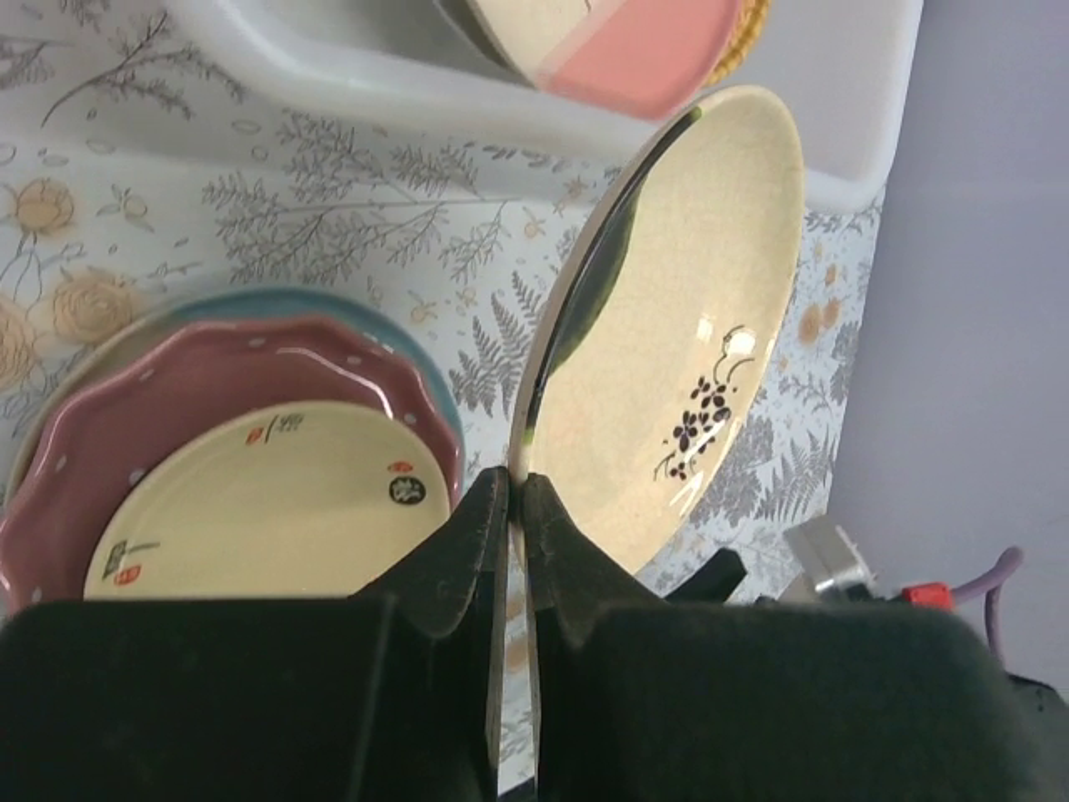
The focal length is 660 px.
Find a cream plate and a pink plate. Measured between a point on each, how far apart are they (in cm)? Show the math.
Cream plate: pixel (298, 500), depth ≈ 27.4 cm
Pink plate: pixel (217, 371), depth ≈ 26.6 cm
Offset in the image plane ≈ 6.1 cm
Depth offset = 27.4 − 26.6 = 0.8 cm
Straight-line distance = √(offset in the image plane² + depth offset²) = √(6.1² + 0.8²) = 6.2 cm
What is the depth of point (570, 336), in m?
0.170
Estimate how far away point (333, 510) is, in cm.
28.8
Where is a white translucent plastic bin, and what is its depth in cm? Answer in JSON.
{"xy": [388, 62], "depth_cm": 18.1}
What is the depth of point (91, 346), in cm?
25.5
